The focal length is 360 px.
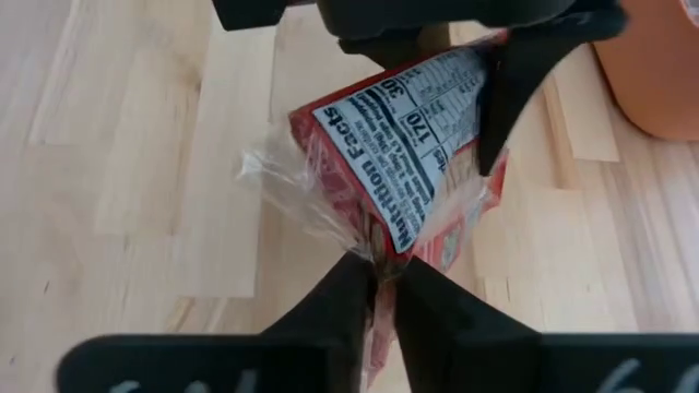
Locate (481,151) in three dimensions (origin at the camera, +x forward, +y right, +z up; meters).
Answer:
(0.153, 0.058, 0.020)

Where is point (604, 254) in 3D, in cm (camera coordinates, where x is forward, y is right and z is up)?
(25.2, 18.7, -4.1)

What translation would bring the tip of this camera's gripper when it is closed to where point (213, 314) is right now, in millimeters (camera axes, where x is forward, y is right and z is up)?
(88, -85, -47)

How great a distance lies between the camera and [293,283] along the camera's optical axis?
8.30 inches

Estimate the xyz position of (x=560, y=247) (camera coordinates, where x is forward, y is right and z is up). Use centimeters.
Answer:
(24.9, 15.3, -3.5)

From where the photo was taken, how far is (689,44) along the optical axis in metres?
0.242

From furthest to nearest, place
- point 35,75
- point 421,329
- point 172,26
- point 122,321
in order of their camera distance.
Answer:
1. point 172,26
2. point 35,75
3. point 122,321
4. point 421,329

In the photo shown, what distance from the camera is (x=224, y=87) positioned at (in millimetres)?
249

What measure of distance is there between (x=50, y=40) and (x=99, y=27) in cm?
3.2

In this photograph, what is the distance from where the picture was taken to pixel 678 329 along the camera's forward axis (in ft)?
0.796

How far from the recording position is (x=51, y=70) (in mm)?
233

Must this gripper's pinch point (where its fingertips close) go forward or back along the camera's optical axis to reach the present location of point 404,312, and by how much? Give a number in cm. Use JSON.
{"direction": "back", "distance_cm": 2.2}

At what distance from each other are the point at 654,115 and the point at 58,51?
1.448ft

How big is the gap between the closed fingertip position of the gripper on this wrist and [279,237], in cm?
12.1

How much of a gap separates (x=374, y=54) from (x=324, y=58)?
0.157 m

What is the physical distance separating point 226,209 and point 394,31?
149 mm

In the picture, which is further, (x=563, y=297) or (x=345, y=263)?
(x=563, y=297)

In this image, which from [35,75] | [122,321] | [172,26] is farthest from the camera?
[172,26]

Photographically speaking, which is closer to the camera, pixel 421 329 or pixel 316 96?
pixel 421 329

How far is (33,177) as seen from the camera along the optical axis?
20.7cm

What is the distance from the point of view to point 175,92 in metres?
0.242

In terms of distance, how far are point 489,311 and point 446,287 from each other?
0.012 m

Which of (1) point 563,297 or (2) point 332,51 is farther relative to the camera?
(2) point 332,51

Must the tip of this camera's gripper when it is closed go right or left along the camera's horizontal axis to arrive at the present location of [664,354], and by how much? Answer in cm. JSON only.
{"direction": "right", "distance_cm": 2.1}

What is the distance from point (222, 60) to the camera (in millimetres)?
257

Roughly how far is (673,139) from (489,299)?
0.213 meters

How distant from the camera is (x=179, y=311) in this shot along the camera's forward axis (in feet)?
0.640
